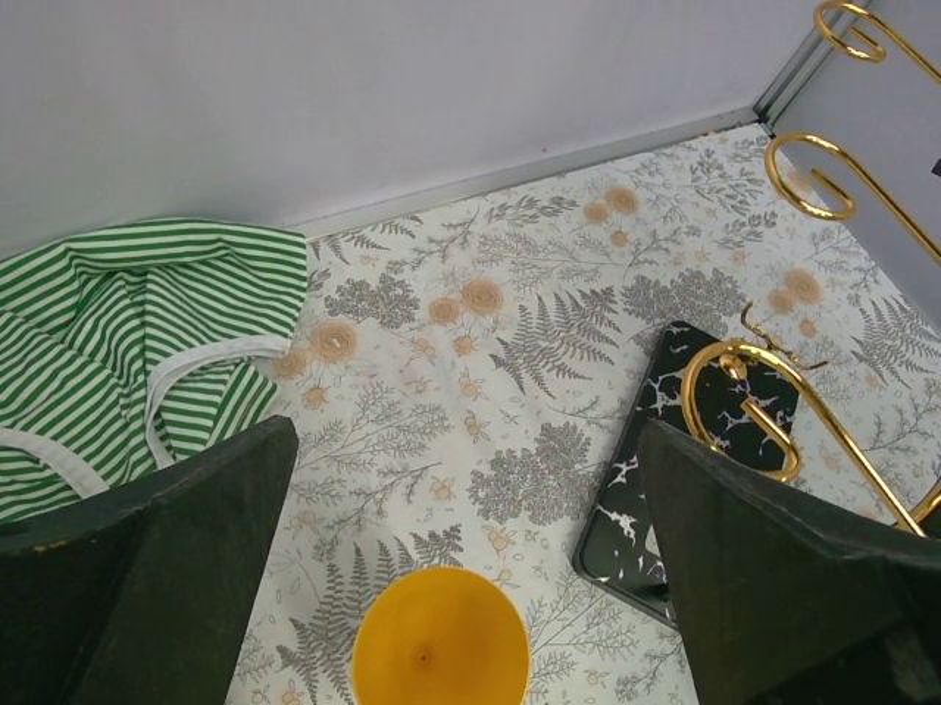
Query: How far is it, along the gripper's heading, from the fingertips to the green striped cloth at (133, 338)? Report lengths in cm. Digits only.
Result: 21.9
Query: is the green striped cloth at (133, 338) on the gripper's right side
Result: no
